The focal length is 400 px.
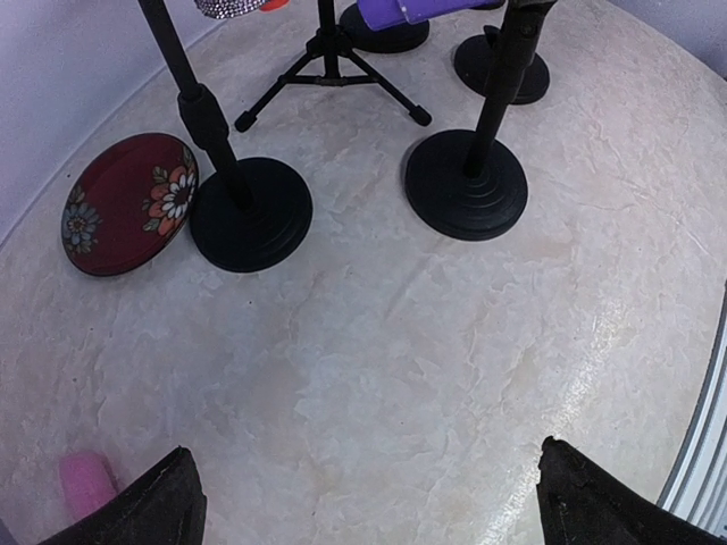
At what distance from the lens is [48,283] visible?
32.2cm

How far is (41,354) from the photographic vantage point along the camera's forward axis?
11.64 inches

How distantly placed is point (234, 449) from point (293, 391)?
65 millimetres

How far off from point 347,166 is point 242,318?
16.5cm

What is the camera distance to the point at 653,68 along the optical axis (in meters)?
0.436

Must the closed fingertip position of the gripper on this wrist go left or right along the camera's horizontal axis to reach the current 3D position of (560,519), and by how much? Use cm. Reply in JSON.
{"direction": "right", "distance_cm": 4.8}

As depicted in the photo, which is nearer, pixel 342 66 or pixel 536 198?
pixel 536 198

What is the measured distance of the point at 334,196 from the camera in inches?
13.74

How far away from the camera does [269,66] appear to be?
416 mm

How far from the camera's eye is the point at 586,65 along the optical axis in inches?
16.76

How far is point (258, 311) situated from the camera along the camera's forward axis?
31.2 cm

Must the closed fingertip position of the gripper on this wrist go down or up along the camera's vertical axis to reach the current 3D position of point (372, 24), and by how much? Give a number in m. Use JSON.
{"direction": "up", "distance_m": 0.182}

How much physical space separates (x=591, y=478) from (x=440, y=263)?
261mm

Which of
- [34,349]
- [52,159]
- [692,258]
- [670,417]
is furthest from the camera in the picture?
[52,159]

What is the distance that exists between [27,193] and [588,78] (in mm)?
718

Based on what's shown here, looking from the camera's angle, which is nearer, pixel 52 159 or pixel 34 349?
pixel 34 349

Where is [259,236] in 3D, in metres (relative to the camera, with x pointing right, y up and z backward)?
(-0.086, 0.030, -0.319)

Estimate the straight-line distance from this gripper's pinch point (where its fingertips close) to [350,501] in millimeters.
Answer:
202

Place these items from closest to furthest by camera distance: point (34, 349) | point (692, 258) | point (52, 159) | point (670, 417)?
1. point (670, 417)
2. point (34, 349)
3. point (692, 258)
4. point (52, 159)

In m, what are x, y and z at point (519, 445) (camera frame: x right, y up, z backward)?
(0.118, -0.131, -0.271)

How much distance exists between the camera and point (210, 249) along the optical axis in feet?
1.045

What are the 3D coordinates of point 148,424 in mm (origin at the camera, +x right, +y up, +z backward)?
(-176, -122, -278)

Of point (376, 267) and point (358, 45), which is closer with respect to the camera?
point (376, 267)

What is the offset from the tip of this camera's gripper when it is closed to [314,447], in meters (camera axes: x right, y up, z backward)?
(-0.038, -0.077, -0.180)

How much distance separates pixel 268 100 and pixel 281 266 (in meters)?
0.170

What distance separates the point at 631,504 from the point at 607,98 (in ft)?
1.644

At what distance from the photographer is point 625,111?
1.302ft
